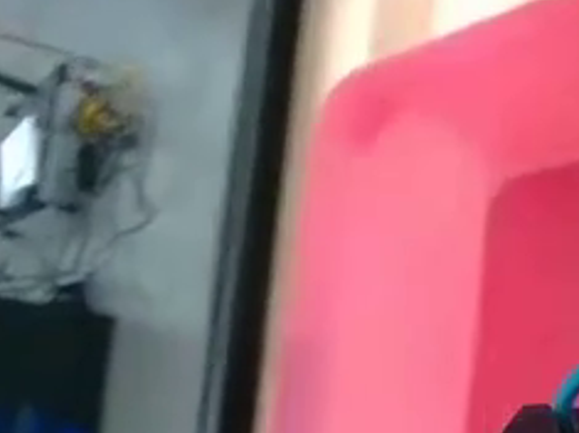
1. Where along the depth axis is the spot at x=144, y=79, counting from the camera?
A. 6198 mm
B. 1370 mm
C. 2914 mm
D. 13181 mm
C
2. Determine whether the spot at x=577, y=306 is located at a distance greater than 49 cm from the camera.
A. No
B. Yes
A
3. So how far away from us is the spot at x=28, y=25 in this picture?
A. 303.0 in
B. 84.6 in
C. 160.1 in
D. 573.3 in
C
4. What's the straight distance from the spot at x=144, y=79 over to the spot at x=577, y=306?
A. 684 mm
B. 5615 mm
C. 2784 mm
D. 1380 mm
C
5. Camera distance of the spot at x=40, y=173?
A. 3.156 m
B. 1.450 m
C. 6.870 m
A
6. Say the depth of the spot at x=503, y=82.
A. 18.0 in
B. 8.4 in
B
